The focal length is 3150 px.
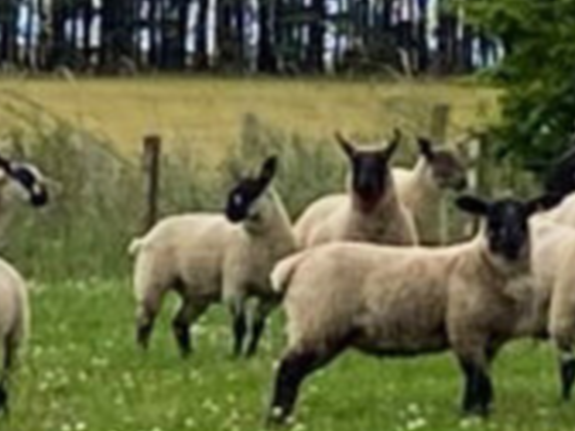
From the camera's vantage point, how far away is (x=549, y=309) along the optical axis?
766 inches

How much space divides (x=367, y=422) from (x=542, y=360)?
14.3ft

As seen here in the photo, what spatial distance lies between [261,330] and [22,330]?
507cm

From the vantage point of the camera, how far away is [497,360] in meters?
22.3

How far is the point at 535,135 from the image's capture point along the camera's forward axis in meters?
36.9

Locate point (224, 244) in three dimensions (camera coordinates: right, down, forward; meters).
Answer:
(-0.47, 0.22, 23.40)

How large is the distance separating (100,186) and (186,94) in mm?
31739

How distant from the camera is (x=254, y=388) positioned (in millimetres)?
20637

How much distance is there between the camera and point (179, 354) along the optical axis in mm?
23315

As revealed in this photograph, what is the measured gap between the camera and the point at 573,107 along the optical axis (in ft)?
120

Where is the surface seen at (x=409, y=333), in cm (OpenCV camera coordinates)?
(71, 70, 1868)

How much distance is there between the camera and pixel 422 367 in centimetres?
2187

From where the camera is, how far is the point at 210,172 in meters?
39.3

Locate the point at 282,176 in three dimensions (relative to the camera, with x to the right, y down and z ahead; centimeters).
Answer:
(-7, -48, 3872)

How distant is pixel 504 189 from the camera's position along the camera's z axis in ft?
124

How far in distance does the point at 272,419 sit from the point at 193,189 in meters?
19.7
